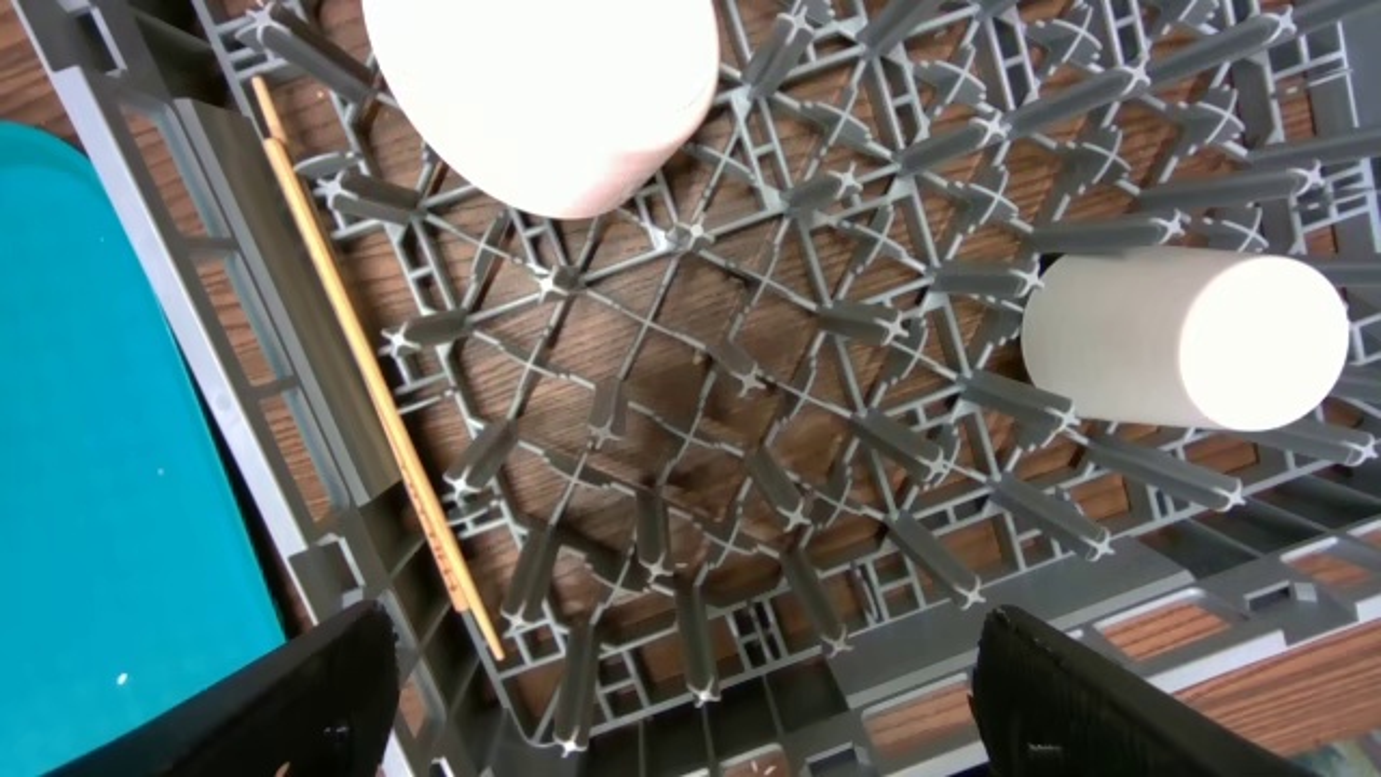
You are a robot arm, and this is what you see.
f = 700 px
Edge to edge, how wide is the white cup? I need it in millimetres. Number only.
62

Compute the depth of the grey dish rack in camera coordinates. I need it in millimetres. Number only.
332

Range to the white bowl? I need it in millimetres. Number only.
200

